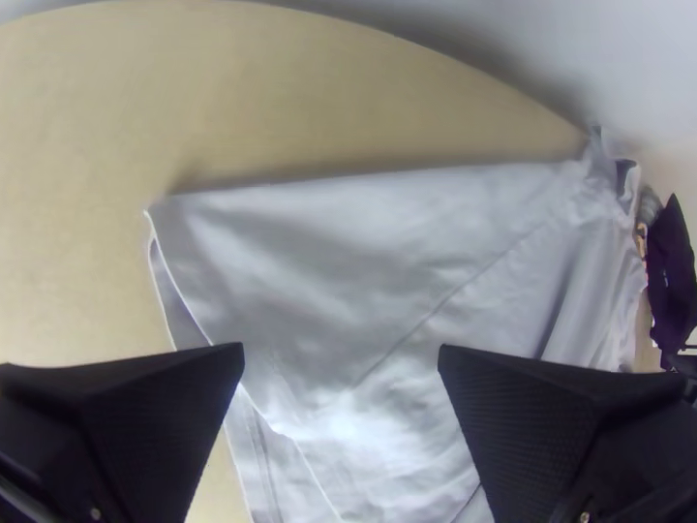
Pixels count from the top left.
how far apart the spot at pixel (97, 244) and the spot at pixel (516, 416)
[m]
0.187
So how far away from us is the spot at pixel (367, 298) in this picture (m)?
0.195
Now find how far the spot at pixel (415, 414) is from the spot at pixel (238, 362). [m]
0.137
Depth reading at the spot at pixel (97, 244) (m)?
0.135
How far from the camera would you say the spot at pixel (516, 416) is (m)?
0.065
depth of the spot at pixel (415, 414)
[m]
0.198
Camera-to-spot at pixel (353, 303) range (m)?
0.191
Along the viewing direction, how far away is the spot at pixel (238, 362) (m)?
0.110
